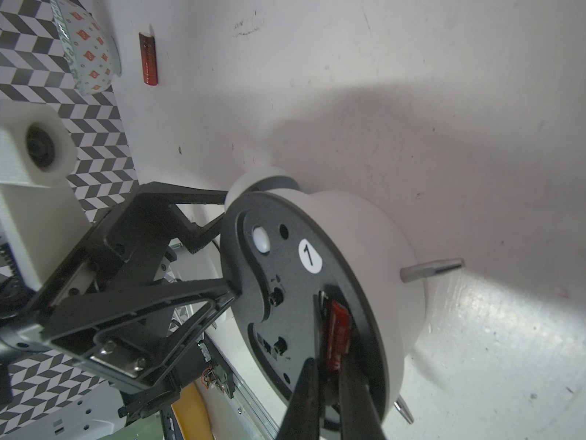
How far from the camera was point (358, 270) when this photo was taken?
0.080m

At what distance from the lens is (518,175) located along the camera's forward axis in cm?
8.0

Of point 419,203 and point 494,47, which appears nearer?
point 494,47

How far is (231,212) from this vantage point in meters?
0.126

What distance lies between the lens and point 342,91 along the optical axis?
0.127m

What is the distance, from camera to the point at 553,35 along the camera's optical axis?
6.9cm

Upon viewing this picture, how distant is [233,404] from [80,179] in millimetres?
514

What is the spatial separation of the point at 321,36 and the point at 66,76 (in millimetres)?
573

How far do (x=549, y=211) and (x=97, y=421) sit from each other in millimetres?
584

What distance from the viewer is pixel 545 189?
0.075 metres

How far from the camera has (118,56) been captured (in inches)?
17.09

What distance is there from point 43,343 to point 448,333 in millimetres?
191

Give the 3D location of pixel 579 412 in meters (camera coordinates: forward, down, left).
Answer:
(0.079, 0.066, -0.105)

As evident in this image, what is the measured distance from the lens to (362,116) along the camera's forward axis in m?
0.122

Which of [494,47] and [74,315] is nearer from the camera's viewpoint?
[494,47]

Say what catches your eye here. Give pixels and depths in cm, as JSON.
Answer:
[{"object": "red battery", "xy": [338, 335], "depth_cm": 8.3}]

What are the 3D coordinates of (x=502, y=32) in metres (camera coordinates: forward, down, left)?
(0.077, -0.058, -0.069)

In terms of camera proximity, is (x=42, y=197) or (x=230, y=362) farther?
(x=230, y=362)
